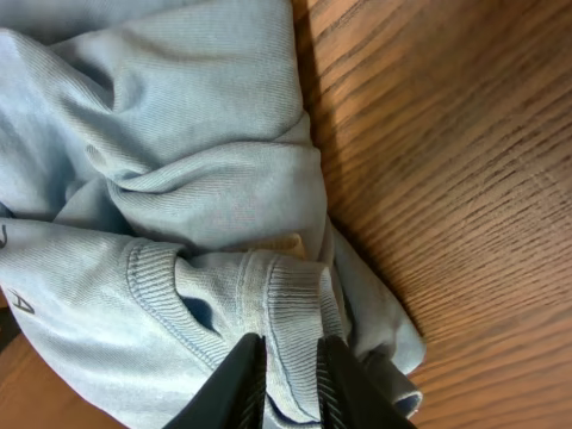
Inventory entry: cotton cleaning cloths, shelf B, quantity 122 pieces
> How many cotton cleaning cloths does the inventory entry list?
The entry lists 122 pieces.
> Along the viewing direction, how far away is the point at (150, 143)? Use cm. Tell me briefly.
14 cm or so.
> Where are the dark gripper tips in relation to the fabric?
The gripper tips are over the lower part of the fabric, close to one of its folded, stitched edges.
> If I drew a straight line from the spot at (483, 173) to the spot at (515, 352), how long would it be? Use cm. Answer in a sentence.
It comes to 9 cm.
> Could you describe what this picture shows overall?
A crumpled, pale blue-grey piece of fabric with stitched seams fills much of the left and centre of the view. It rests on a brown surface with visible wood grain, and the dark tips of a gripper reach in from the bottom edge.
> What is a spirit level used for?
A spirit level is used to check whether a surface is perfectly horizontal or vertical.
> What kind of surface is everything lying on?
A brown wood-grain surface
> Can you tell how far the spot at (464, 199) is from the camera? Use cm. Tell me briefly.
Around 14 cm.
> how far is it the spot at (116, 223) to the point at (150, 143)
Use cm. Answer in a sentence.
It comes to 4 cm.
